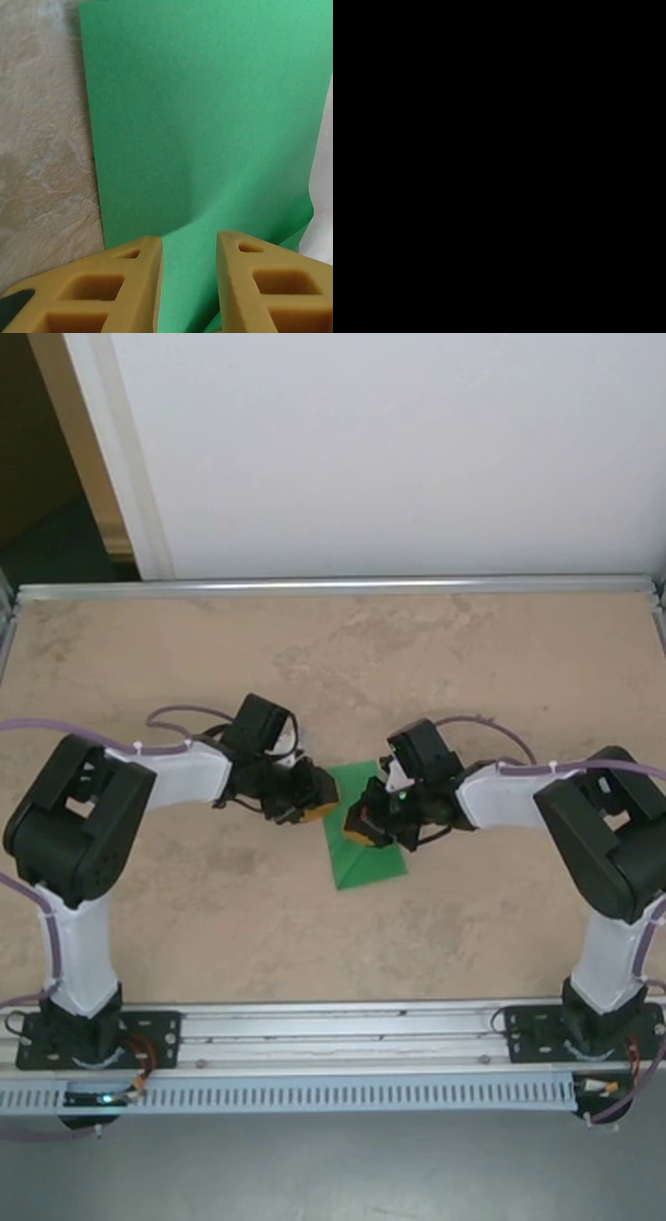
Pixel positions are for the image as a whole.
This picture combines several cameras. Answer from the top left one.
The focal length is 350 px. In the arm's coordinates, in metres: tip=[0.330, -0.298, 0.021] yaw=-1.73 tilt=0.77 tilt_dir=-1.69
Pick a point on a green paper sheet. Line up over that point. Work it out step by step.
Green paper sheet: pixel (204, 106)
Going straight down, the gripper lands at: (173, 237)
Gap right in the picture ≈ 0.008 m
Gap up in the picture ≈ 0.038 m
Picture right, in the arm's axes = (cos(yaw), sin(yaw)) = (cos(-1.73), sin(-1.73)) = (-0.159, -0.987)
Picture up, in the arm's axes = (-sin(yaw), cos(yaw)) = (0.987, -0.159)
Move = gap right × picture right + gap up × picture up = 0.008 × (-0.159, -0.987) + 0.038 × (0.987, -0.159) = (0.036, -0.014) m
New position = tip + move = (0.330, -0.298) + (0.036, -0.014) = (0.366, -0.312) m
Length of the move = √(0.036² + (-0.014)²) = 0.039 m
Lined up before moving (within 0.02 m)? 0.039 ≥ 0.02, so no
